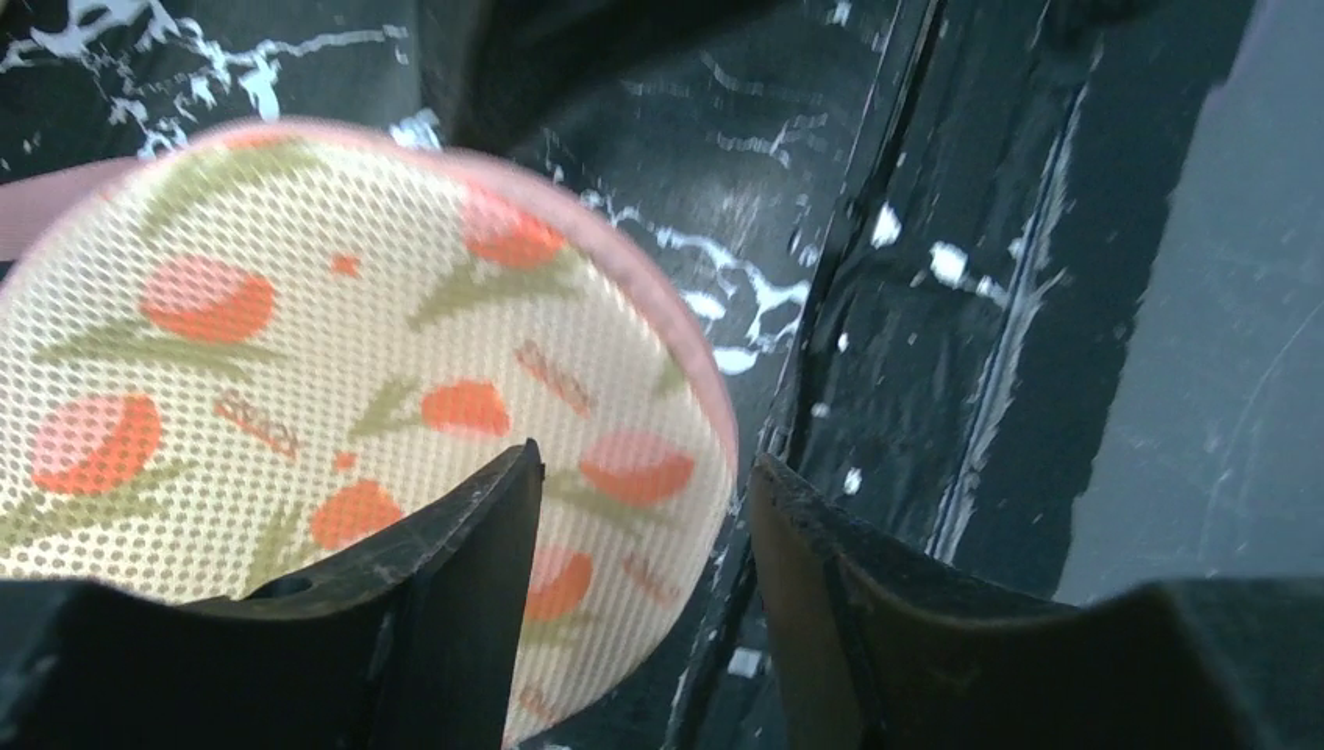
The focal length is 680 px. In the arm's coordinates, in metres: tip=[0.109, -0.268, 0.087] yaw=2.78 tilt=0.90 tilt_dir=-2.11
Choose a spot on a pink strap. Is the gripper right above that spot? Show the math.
Pink strap: at (35, 199)
Going straight down, the gripper lands at: (626, 457)
Gap right in the picture ~ -0.164 m
Gap up in the picture ~ 0.072 m
Picture right, in the arm's axes = (cos(yaw), sin(yaw)) = (cos(2.78), sin(2.78)) = (-0.935, 0.354)
Picture up, in the arm's axes = (-sin(yaw), cos(yaw)) = (-0.354, -0.935)
Move = gap right * picture right + gap up * picture up = -0.164 * (-0.935, 0.354) + 0.072 * (-0.354, -0.935) = (0.128, -0.125) m
Goal = tip + move = (0.109, -0.268) + (0.128, -0.125) = (0.237, -0.393) m
Length of the move = sqrt(0.128**2 + (-0.125)**2) = 0.179 m
Lined up (within 0.02 m)? 0.179 >= 0.02, so no
